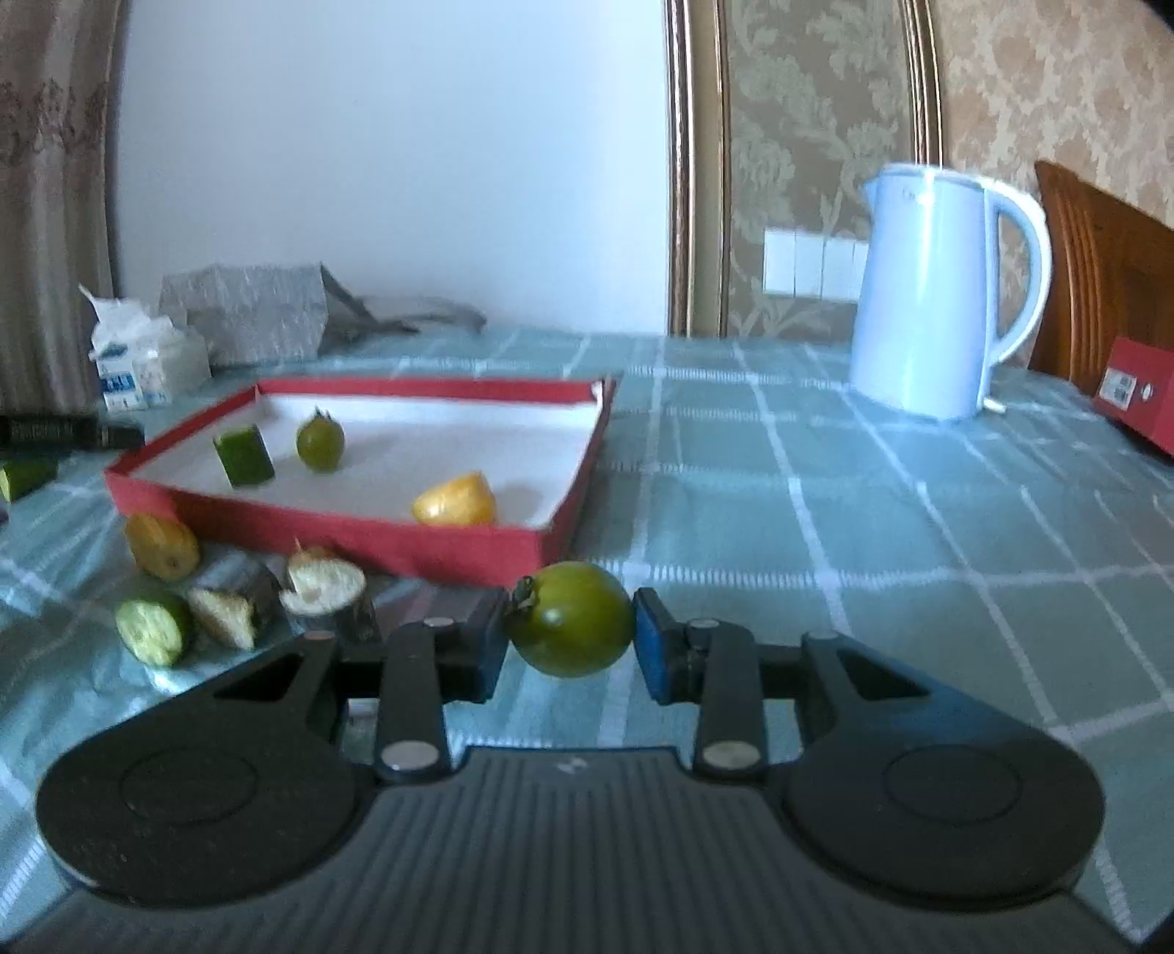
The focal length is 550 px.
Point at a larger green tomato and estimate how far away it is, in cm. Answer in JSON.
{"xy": [573, 628], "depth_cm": 12.5}
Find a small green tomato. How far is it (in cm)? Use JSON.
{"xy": [321, 442], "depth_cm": 32.7}
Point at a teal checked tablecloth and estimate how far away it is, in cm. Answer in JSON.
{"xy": [844, 514], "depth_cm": 28.3}
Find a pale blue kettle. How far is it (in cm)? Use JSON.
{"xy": [940, 294], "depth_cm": 39.4}
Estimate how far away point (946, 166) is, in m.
0.580
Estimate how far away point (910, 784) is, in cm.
4.4
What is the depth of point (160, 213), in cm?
85.8
